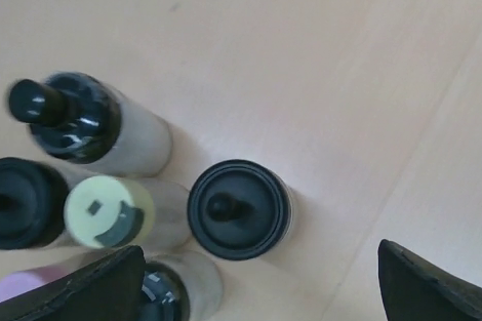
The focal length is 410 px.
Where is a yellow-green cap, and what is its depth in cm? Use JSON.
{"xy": [109, 209], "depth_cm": 25.2}
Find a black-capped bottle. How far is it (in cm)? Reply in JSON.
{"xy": [81, 120], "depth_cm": 25.0}
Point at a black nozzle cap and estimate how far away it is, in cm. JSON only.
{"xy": [36, 104], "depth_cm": 22.2}
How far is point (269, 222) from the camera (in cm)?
23.6
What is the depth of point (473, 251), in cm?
32.6
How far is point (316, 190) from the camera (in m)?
0.343
